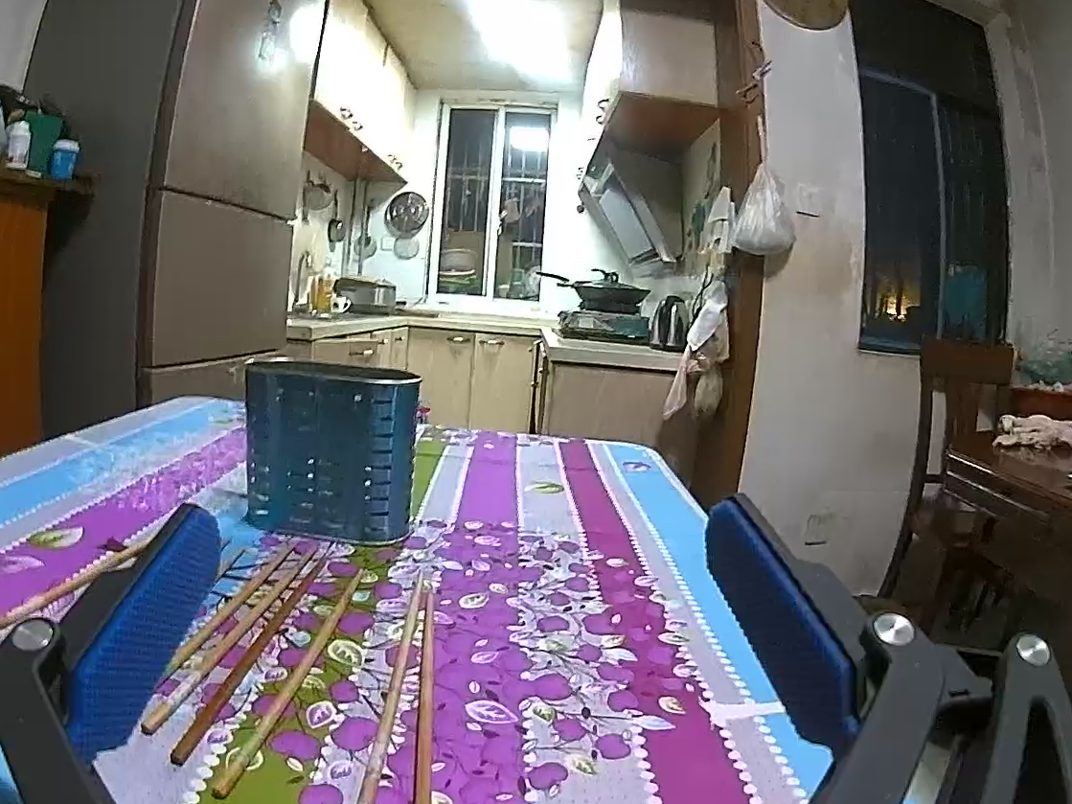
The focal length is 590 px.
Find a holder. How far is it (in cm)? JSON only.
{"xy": [330, 451], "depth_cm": 46.0}
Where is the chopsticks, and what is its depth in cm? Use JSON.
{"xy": [301, 672], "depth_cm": 27.9}
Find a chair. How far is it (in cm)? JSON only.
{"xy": [960, 402], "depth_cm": 140.6}
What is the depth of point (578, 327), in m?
2.422
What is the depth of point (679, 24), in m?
1.750
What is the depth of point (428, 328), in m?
3.439
